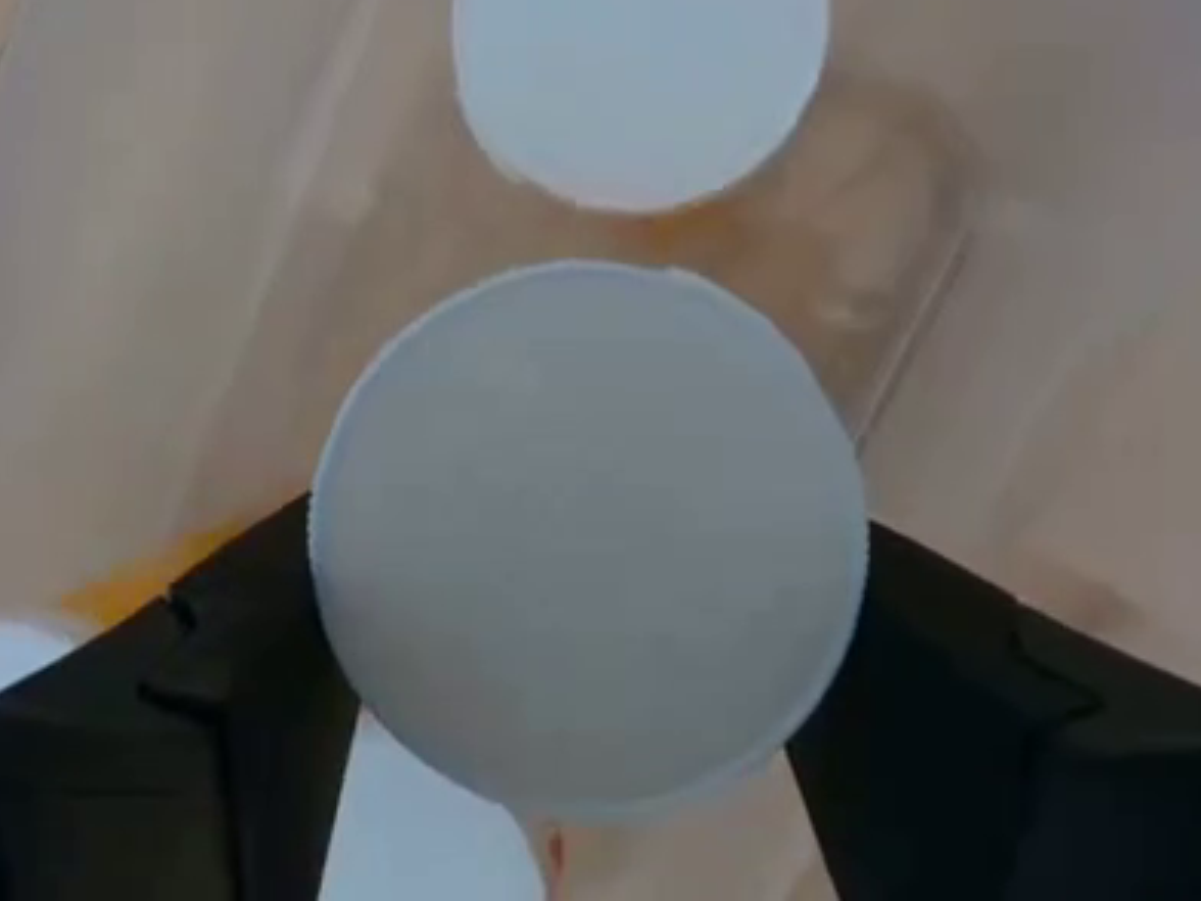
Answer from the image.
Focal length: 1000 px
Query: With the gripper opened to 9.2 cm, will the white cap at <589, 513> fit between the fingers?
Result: yep
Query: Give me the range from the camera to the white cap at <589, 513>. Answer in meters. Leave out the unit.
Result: 0.081
